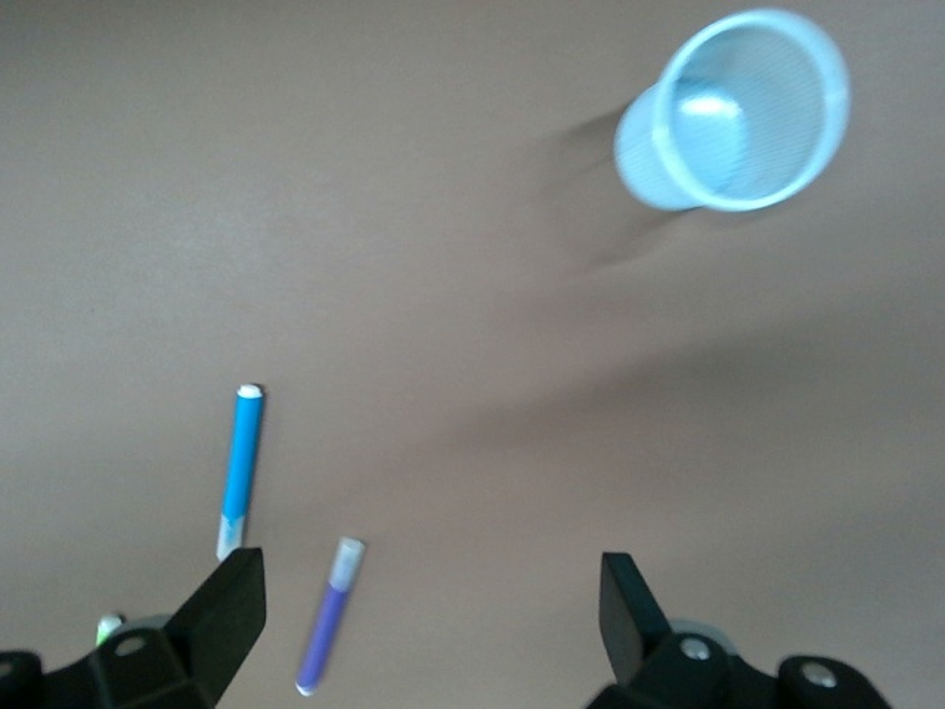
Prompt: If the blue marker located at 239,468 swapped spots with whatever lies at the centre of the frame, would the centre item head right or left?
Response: left

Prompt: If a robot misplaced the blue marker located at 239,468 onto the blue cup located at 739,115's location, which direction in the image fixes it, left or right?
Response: left

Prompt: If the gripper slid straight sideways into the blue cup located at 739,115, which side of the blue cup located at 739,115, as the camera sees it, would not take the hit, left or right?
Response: right

